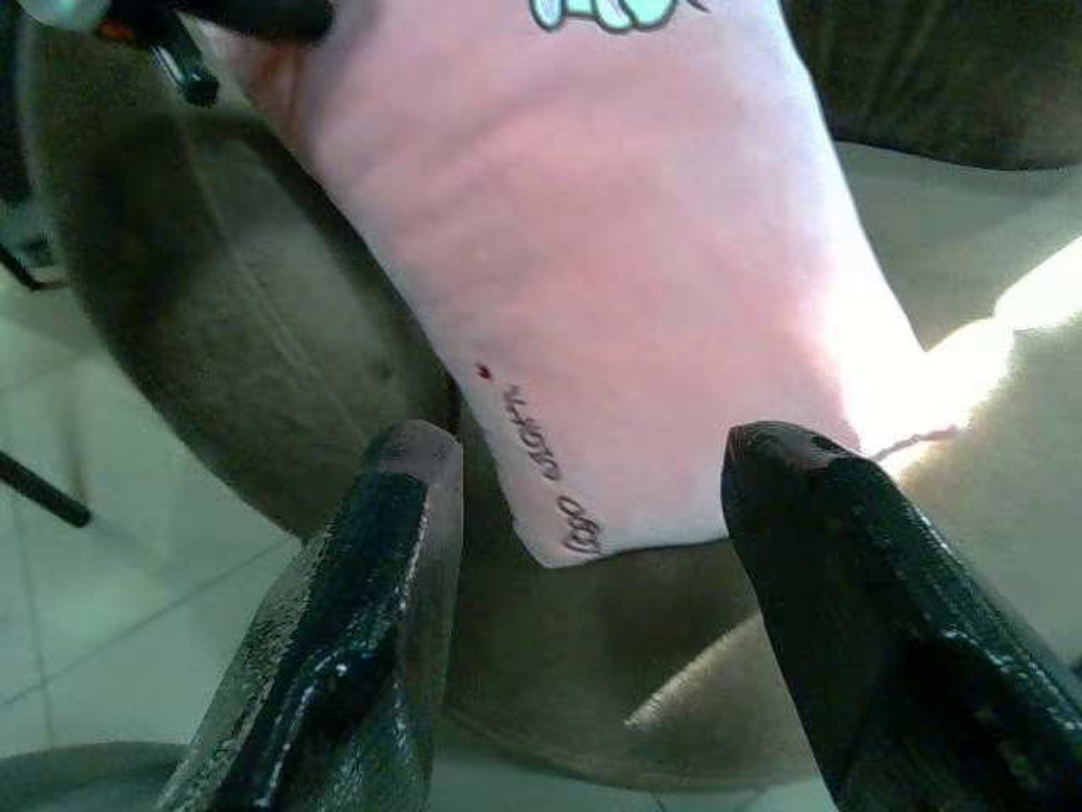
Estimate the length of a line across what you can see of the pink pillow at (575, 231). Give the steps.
Physical size ≈ 21.0 cm
Endpoints: (415, 309), (821, 112)
Size in the image = √((821 - 415)² + (309 - 112)²) = 451 px
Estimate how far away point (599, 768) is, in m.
0.360
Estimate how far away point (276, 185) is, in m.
0.359
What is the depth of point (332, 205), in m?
0.383
